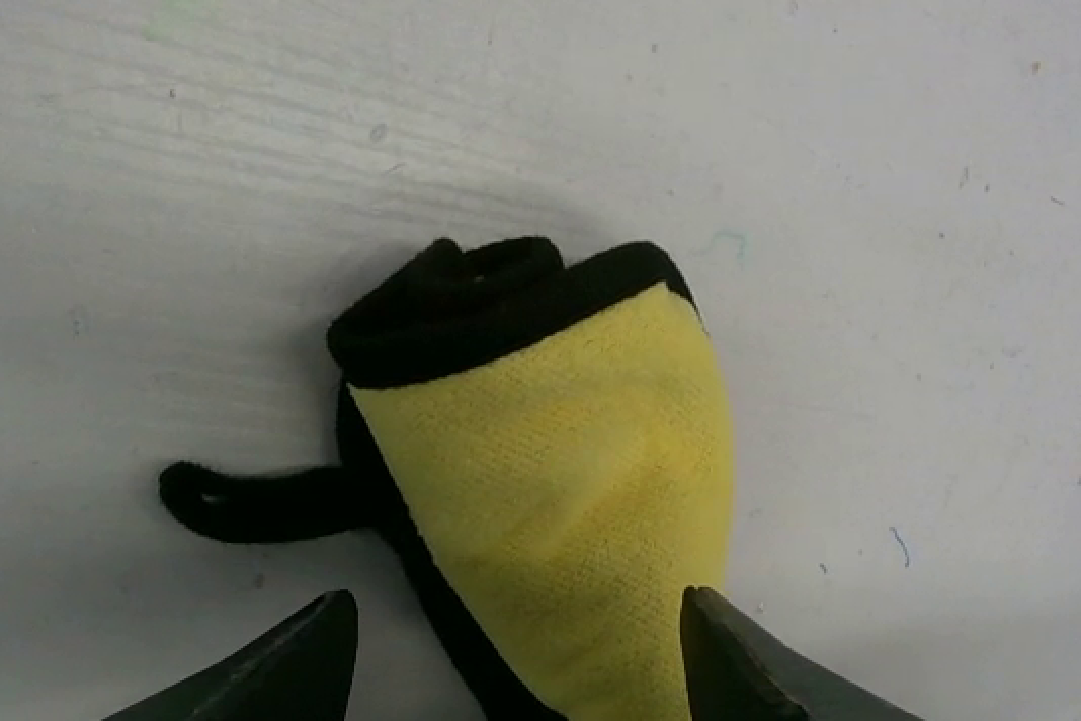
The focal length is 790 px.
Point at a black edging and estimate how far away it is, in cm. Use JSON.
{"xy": [381, 349], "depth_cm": 14.4}
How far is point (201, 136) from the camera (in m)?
0.143
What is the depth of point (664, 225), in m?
0.204
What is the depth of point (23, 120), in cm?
12.9
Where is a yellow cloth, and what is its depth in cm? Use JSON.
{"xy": [561, 470], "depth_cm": 15.6}
